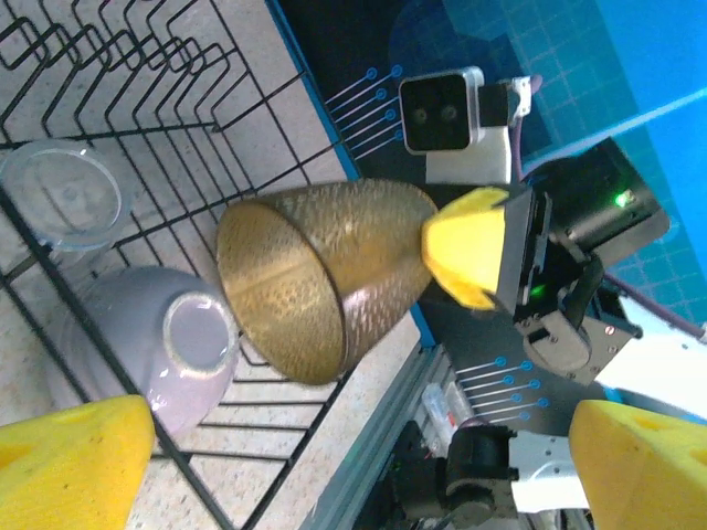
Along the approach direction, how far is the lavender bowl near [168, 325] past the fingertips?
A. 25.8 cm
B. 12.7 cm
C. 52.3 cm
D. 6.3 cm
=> B. 12.7 cm
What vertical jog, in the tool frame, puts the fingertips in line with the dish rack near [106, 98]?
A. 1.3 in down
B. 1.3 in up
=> B. 1.3 in up
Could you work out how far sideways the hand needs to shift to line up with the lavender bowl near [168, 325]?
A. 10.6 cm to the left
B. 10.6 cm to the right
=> A. 10.6 cm to the left
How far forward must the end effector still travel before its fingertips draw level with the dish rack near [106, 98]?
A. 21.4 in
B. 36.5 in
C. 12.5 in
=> C. 12.5 in
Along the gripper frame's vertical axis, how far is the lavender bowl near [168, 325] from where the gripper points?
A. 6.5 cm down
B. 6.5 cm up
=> A. 6.5 cm down
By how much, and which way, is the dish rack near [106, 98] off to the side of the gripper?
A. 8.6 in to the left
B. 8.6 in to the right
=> A. 8.6 in to the left
